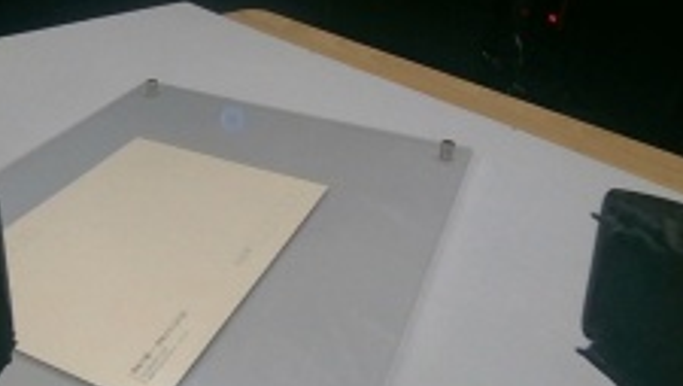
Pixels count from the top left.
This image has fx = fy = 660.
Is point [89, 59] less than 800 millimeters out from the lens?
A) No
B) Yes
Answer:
B
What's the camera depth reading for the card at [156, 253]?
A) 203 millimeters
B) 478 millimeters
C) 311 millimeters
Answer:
C
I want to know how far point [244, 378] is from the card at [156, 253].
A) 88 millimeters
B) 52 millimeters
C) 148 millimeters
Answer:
A
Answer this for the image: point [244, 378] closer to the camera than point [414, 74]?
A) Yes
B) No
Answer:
A
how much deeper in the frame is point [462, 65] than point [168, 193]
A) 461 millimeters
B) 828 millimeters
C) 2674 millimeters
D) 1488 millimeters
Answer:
D
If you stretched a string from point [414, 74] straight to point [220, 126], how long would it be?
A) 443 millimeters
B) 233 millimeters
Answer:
B
